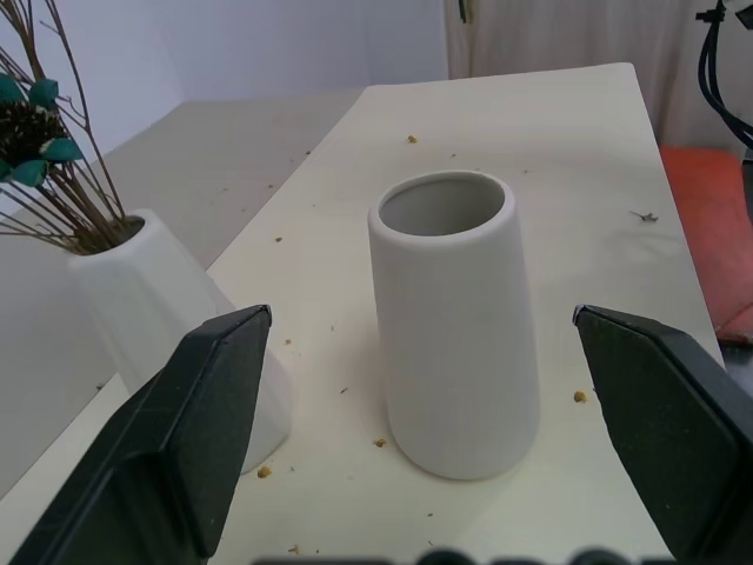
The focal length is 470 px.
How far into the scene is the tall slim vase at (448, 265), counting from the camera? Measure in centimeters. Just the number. 15.8
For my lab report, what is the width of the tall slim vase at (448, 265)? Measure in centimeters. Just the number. 6.3
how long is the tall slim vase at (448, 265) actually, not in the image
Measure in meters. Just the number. 0.139
